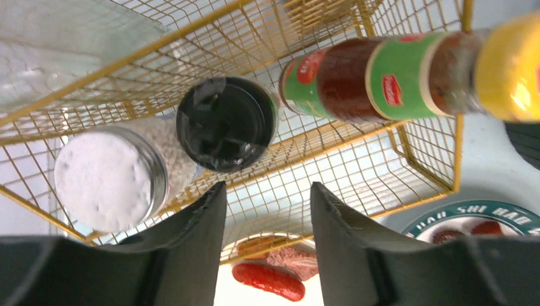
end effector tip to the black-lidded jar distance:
5.1 cm
